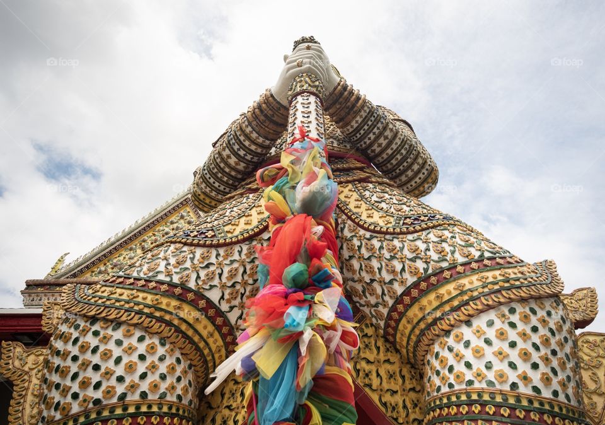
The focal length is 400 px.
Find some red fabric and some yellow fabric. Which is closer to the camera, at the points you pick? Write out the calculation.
Red fabric: at (287, 245), depth ≈ 204.1 cm
Yellow fabric: at (271, 357), depth ≈ 176.6 cm
Comparison: 176.6 < 204.1
Answer: yellow fabric
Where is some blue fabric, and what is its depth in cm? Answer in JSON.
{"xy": [279, 391], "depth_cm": 169.8}
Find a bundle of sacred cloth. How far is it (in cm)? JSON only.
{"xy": [296, 300], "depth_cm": 184.5}
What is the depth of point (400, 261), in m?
2.67
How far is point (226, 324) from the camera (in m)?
2.73
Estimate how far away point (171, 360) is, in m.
2.33
